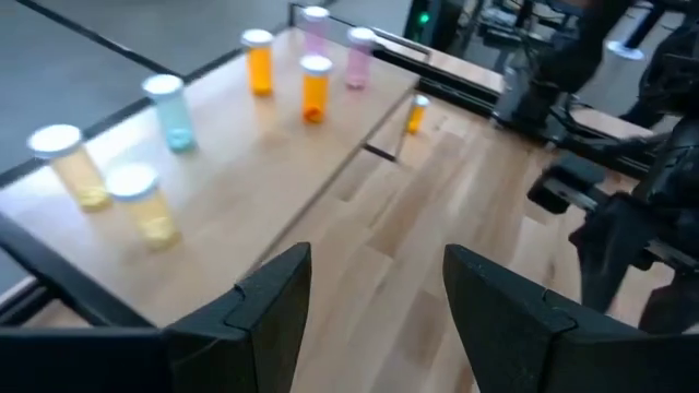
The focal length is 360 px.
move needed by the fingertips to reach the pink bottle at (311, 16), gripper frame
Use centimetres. left 5.6 cm; up 11.3 cm; forward 34.3 cm
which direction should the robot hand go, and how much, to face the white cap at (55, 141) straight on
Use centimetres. left 19.8 cm; up 1.4 cm
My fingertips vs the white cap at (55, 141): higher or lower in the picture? lower
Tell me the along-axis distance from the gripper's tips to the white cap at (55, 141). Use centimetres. roughly 12.3 cm
